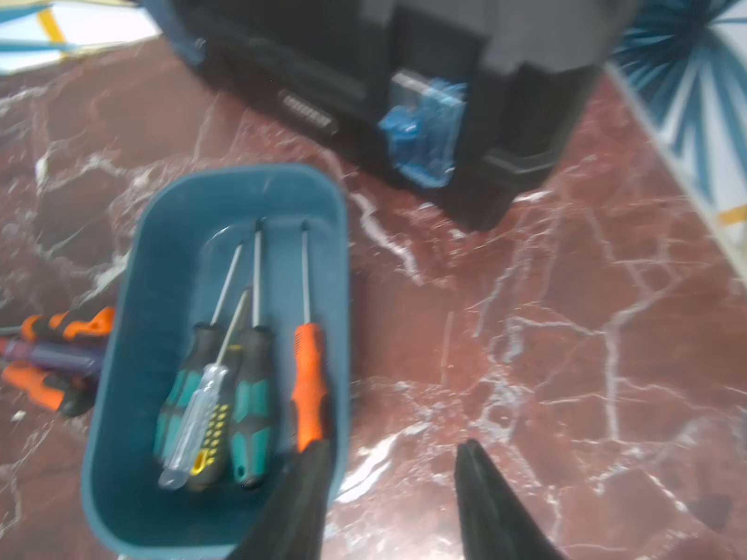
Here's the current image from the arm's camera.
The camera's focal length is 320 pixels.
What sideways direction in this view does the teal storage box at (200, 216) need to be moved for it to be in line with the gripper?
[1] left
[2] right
2
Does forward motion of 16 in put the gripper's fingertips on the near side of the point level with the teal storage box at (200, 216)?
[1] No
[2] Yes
1
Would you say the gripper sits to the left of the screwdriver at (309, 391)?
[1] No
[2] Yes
1
